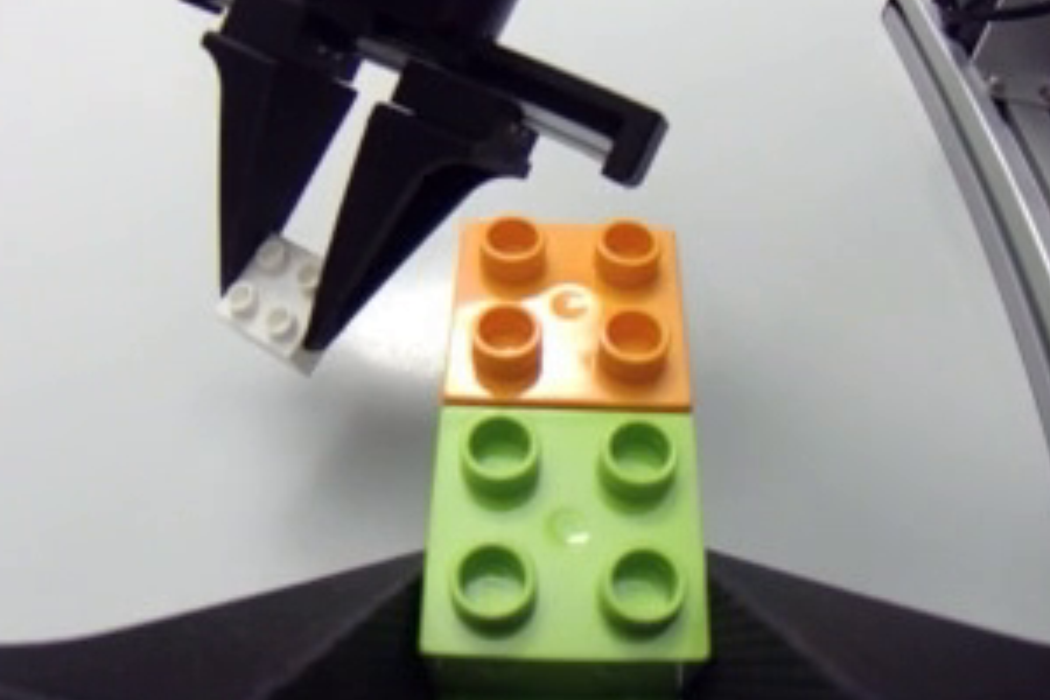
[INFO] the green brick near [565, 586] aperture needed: 3.2 cm
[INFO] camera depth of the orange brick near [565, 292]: 11.4 cm
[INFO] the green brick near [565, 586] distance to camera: 8.7 cm
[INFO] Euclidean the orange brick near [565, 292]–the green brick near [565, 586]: 4.4 cm
